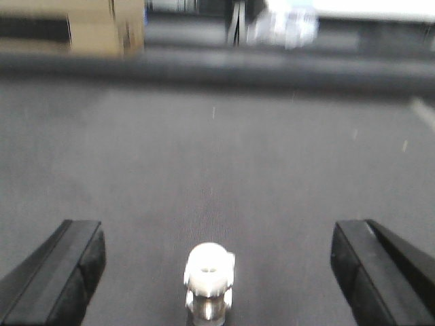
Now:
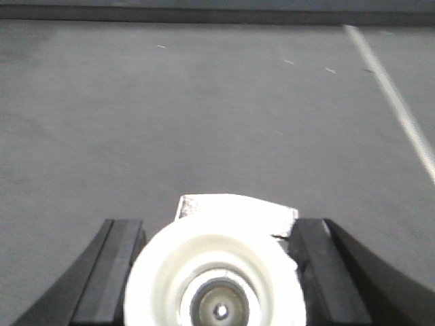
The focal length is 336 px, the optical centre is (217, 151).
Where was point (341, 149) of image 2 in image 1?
[400, 201]
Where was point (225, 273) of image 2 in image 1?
out of view
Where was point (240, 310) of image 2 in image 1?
out of view
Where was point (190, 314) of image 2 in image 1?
out of view
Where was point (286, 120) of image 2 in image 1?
[329, 169]
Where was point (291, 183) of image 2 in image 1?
hidden
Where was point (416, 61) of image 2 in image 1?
out of view
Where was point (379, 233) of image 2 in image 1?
out of view
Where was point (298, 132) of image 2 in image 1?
[345, 182]
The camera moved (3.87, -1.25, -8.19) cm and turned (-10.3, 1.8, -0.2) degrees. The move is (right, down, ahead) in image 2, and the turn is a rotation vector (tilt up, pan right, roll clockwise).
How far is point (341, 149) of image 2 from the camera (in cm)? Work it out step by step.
Same point in image 1: (400, 201)
Lens distortion: small
Corrected for the turn = (400, 201) rotated by (10.3, -1.8, 0.2) degrees = (385, 141)
Disparity in x = 385 - 341 = 44 px
Pixels from centre = 385 - 217 = 168 px
Depth = (focal length * move right - pixels from centre * move ahead) / disparity = (336 * 3.87 - 168 * (-8.19)) / 44 = (1300.32 - (-1375.92)) / 44 = 2676.24 / 44 = 60.8 cm
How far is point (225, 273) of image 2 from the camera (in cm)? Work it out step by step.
Same point in image 1: out of view, so can't triangulate
Depth ~ 9.7 cm
